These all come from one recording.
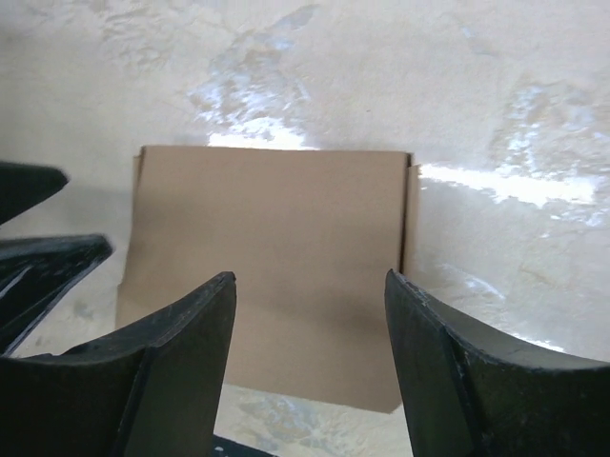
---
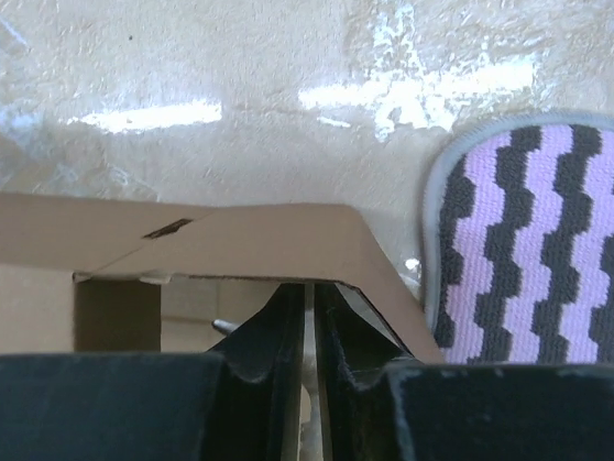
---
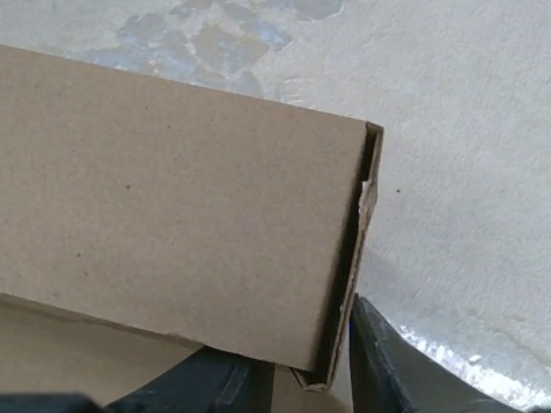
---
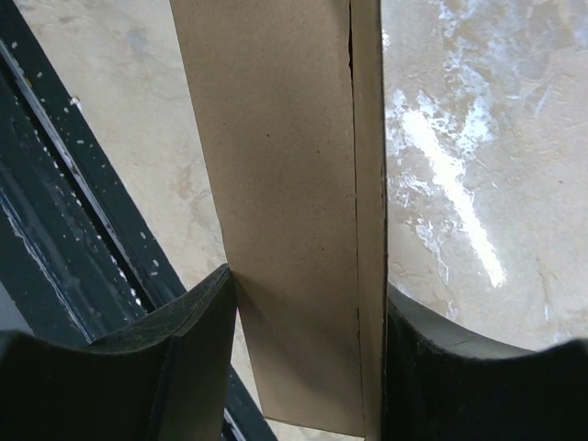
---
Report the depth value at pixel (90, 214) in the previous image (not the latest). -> 0.102 metres
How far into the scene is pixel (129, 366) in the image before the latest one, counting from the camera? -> 0.182 metres
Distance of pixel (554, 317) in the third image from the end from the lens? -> 0.151 metres
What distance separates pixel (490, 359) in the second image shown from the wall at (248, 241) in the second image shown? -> 0.101 metres
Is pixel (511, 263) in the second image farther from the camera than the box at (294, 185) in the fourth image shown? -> Yes
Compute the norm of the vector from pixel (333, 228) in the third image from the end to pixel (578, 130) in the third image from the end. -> 0.091 metres
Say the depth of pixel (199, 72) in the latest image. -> 0.103 metres
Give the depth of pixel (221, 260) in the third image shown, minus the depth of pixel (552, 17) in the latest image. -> -0.108 metres
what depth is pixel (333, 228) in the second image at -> 0.138 metres
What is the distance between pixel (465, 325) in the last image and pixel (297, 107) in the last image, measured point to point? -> 0.215 metres
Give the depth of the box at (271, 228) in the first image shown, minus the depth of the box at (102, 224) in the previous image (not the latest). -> 0.117 metres
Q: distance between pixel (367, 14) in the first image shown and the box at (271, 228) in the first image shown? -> 0.166 metres
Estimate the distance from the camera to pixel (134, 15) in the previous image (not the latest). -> 0.229 metres
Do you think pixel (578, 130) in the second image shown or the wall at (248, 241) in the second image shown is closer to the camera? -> The wall at (248, 241) in the second image shown
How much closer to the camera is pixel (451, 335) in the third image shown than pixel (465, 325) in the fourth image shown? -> 0.074 metres
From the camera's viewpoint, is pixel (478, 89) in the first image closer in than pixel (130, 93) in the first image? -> Yes
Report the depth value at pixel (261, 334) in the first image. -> 0.215 metres
